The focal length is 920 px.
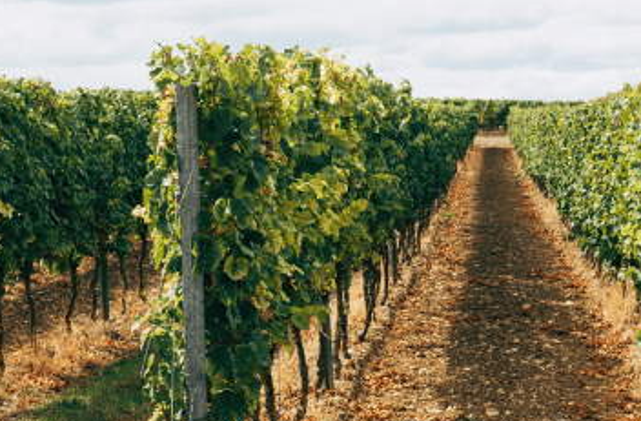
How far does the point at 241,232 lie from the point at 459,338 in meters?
8.95

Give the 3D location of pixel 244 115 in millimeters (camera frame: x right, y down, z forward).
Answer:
(-529, -651, 6434)

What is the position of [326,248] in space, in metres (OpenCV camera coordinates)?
(0.06, 0.41, 9.85)

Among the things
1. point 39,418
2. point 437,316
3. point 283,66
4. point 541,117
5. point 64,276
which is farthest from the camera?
point 541,117

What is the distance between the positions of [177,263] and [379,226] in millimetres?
7662

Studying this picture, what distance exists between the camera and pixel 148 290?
1854cm

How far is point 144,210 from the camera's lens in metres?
6.60

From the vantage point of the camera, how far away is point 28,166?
13.2 metres

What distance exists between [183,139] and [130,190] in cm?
1115

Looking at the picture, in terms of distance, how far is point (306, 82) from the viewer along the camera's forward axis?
9.61 meters

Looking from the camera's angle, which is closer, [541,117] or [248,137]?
[248,137]

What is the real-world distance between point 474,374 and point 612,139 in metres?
5.40

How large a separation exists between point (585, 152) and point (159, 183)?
15431mm

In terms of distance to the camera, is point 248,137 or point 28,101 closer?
point 248,137

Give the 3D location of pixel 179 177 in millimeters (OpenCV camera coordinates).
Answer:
(-949, -223, 6166)

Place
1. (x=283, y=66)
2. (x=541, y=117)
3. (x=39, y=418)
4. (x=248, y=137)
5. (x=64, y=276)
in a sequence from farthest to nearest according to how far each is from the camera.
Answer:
(x=541, y=117)
(x=64, y=276)
(x=39, y=418)
(x=283, y=66)
(x=248, y=137)

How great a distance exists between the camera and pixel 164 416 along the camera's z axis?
697 cm

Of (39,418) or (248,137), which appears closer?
(248,137)

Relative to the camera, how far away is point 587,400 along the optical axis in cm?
1196

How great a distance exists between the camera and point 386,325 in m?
15.5

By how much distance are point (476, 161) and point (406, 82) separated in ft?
144

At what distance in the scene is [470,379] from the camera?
12492 millimetres

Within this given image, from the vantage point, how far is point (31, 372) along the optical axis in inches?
493
